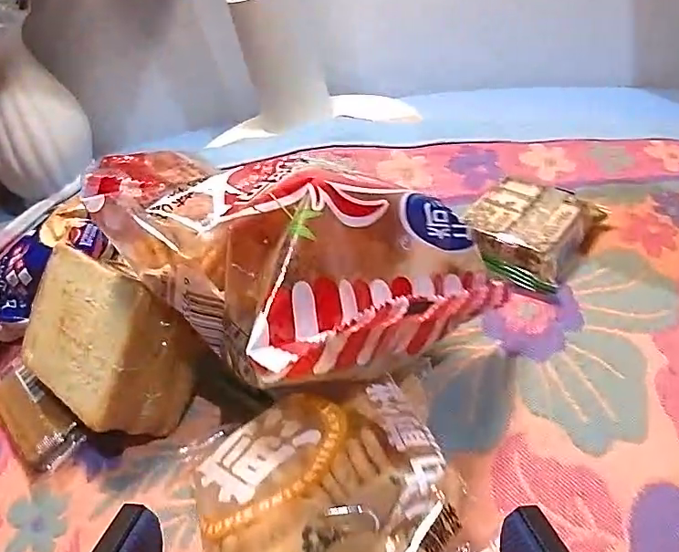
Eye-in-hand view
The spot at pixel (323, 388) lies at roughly 15.4 cm from the camera.
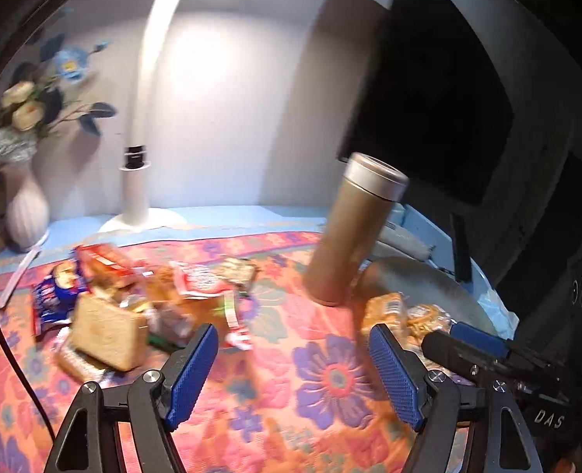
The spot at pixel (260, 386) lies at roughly 20.2 cm from the camera.
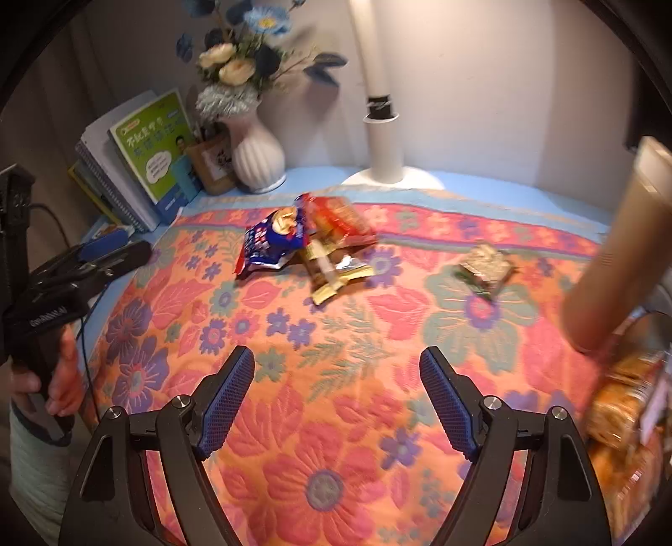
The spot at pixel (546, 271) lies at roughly 21.4 cm from the camera.
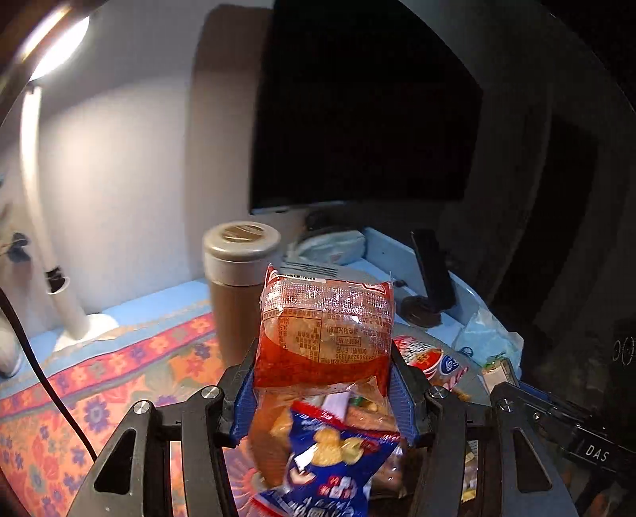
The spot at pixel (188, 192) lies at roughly 36.8 cm from the camera.
